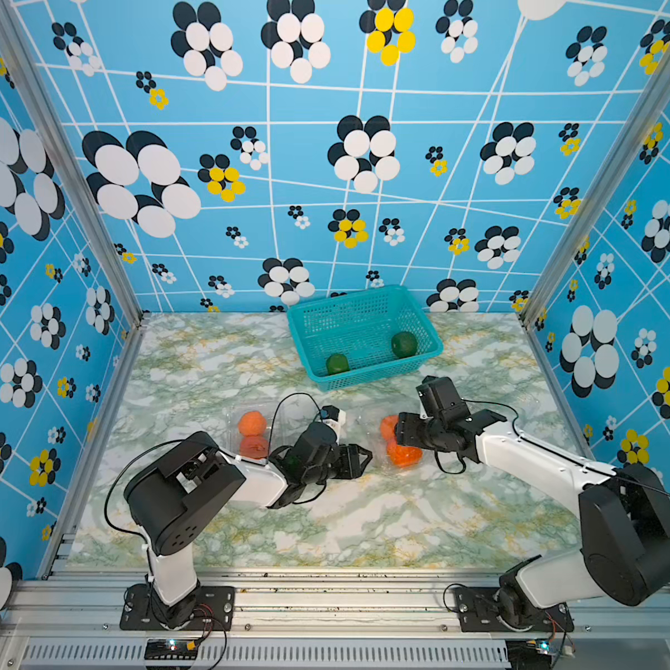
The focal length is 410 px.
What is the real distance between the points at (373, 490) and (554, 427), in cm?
47.5
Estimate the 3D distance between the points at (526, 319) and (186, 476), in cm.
111.5
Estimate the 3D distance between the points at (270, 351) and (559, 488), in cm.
78.3
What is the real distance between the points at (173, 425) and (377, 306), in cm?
63.4
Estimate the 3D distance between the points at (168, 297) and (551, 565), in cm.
109.9
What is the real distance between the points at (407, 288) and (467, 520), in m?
0.621
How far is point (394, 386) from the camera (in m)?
1.068
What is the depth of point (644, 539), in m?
0.456
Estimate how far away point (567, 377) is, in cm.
108.8
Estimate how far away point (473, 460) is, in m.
0.645
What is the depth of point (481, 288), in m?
1.200
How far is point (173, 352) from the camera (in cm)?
114.8
